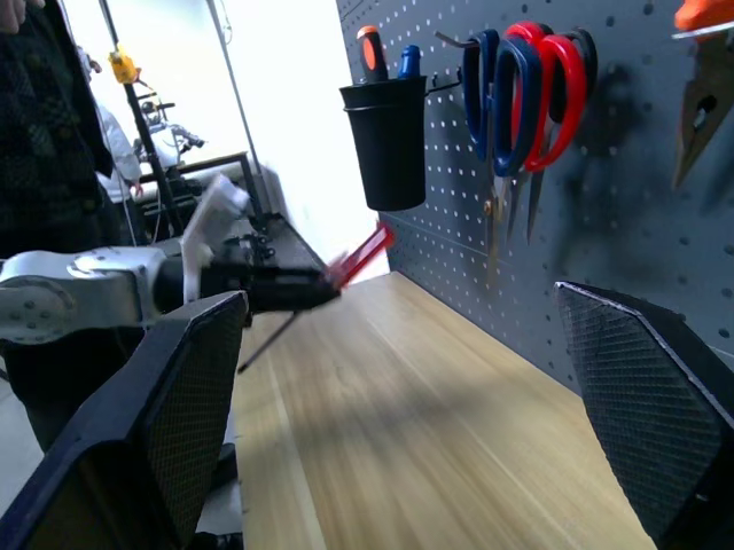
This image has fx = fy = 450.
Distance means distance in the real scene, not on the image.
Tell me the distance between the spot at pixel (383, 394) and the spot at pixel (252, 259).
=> 205 mm
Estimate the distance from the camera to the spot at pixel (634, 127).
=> 264 mm
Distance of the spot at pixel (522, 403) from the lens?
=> 404 mm
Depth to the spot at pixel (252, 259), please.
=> 341 mm
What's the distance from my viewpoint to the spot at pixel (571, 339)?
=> 97 mm
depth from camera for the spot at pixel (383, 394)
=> 457 mm
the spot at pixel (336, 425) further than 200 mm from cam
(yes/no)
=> Yes
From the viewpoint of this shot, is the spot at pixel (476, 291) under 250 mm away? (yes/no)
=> No
